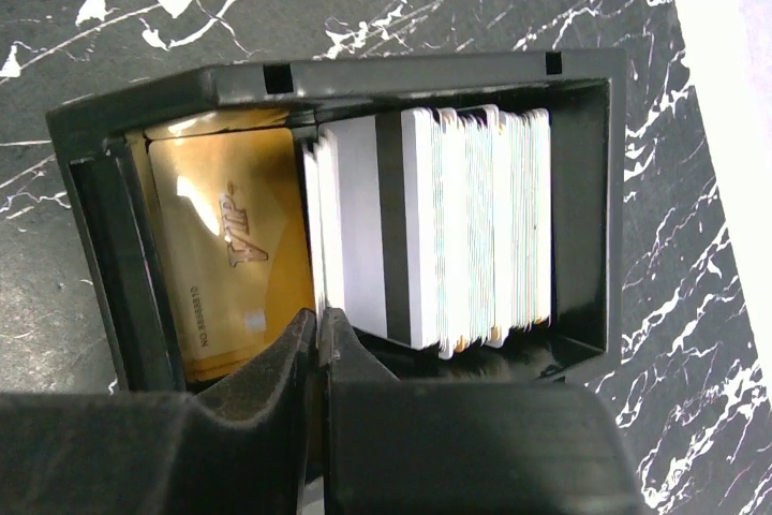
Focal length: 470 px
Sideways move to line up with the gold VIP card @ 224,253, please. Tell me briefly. 0.036m left.
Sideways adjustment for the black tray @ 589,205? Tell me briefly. 0.102m right, more or less.
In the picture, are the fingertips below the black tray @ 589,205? Yes.
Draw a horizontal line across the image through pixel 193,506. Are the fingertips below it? No.
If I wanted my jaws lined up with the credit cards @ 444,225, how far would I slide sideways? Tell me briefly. I'd say 0.044m right.
